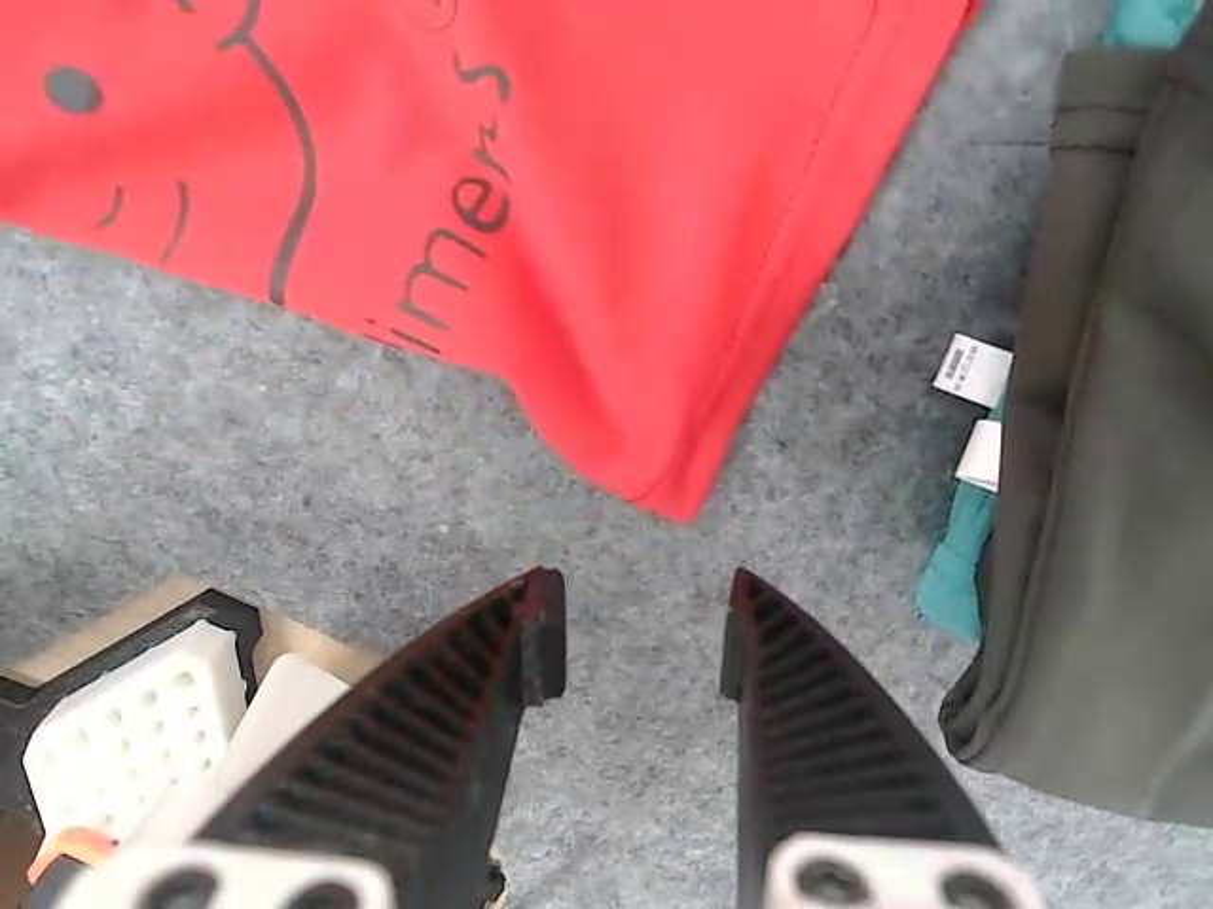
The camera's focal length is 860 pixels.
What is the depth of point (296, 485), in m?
0.209
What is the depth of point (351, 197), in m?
0.185
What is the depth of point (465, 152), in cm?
18.3
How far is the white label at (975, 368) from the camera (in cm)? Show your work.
Physical size ≈ 1.3 cm
Edge pixels: (964, 399), (984, 344)
Apparent size = √((984 − 964)² + (399 − 344)²) = 59 px
Depth = focal length × physical size / apparent size = 860 × 1.3 / 59 = 18.9 cm
